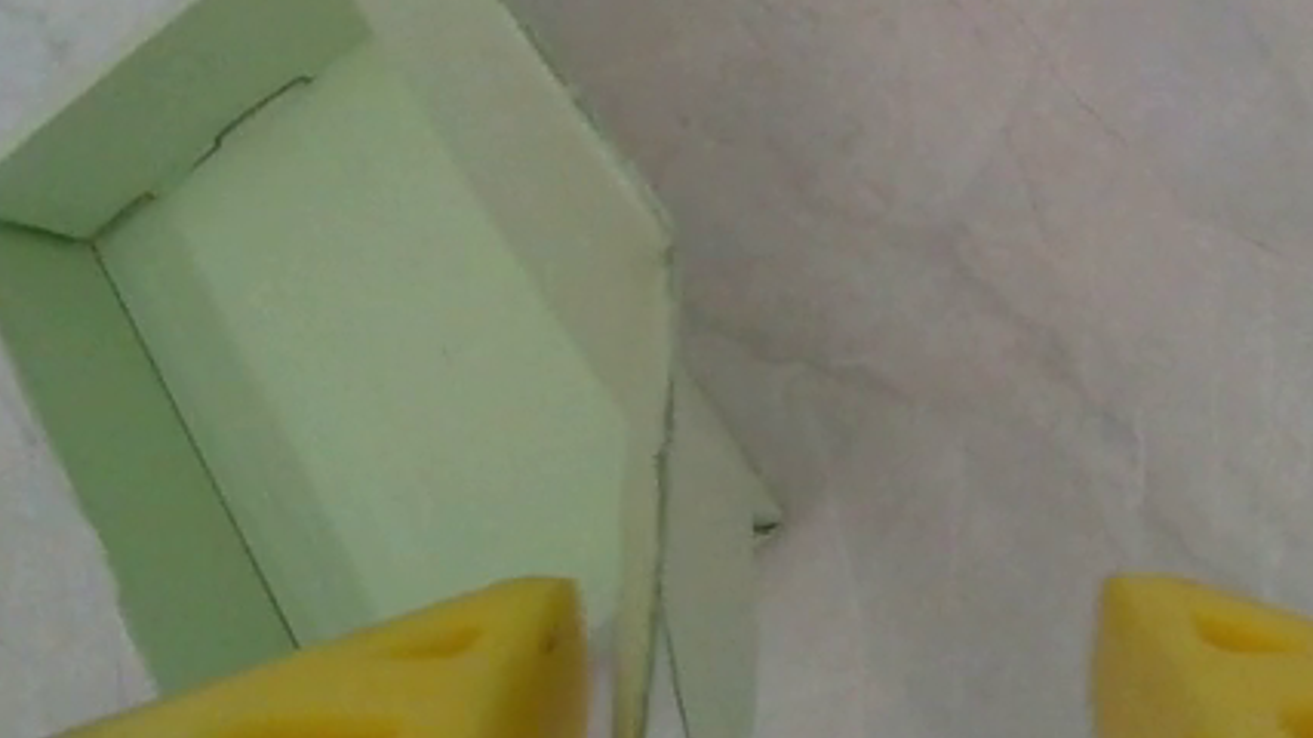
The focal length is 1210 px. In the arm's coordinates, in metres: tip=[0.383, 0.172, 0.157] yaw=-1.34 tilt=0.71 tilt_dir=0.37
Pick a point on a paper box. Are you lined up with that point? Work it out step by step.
Paper box: at (330, 284)
Where the gripper would land if it went straight down: (929, 550)
Offset right in the picture: about -0.131 m
Offset up in the picture: about 0.058 m
Picture right, in the arm's axes = (cos(yaw), sin(yaw)) = (cos(-1.34), sin(-1.34)) = (0.229, -0.973)
Picture up, in the arm's axes = (-sin(yaw), cos(yaw)) = (0.973, 0.229)
Move = offset right * picture right + offset up * picture up = -0.131 * (0.229, -0.973) + 0.058 * (0.973, 0.229) = (0.026, 0.141) m
New position = tip + move = (0.383, 0.172) + (0.026, 0.141) = (0.409, 0.313) m
Distance to move = sqrt(0.026^2 + 0.141^2) = 0.143 m
Lined up (within 0.02 m)? 0.143 >= 0.02, so no
